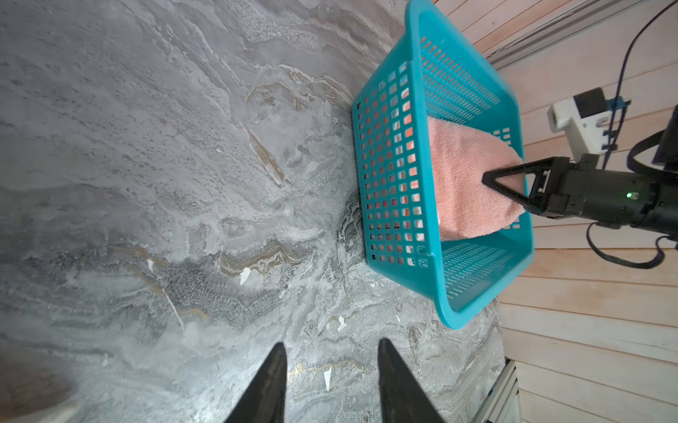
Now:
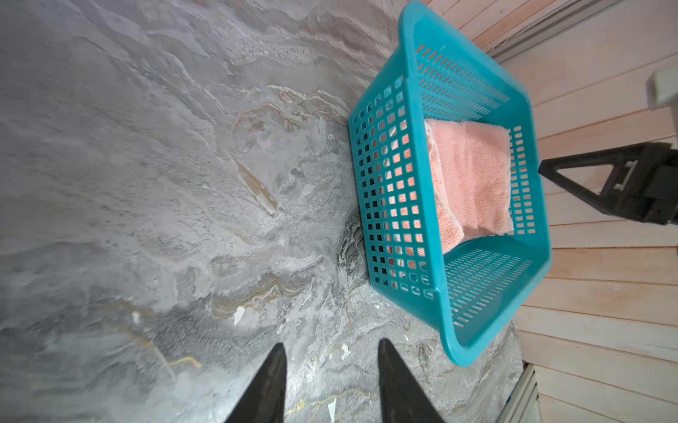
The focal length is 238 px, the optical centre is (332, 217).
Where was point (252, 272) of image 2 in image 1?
[258, 236]
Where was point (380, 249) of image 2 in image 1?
[378, 226]
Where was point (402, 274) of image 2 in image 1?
[398, 247]
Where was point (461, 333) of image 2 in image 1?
[452, 302]
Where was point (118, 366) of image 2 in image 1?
[132, 308]
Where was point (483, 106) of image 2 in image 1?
[475, 106]
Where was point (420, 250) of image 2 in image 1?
[417, 222]
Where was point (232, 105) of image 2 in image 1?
[246, 78]
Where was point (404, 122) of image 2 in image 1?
[407, 103]
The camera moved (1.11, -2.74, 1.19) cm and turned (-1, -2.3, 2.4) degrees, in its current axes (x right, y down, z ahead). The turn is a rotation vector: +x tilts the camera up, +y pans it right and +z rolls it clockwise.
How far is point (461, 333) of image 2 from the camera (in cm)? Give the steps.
Match in image 1: (452, 302)
Lens distortion: small
Corrected for the turn = (452, 302) rotated by (1, 2.3, -2.4) degrees = (467, 294)
Disparity in y = 294 − 333 = -39 px
Pixels from centre = 294 − 217 = 77 px
Depth = (focal length × move down − pixels from centre × move ahead) / disparity = (238 × (-2.74) − 77 × 1.19) / (-39) = (-652.12 − 91.63) / (-39) = -743.75 / (-39) = 19.1 cm
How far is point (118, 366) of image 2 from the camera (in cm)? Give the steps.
Match in image 1: (132, 308)
Lens distortion: small, but non-square pixels can throw off triangulation
Estimated depth ≈ 13.9 cm
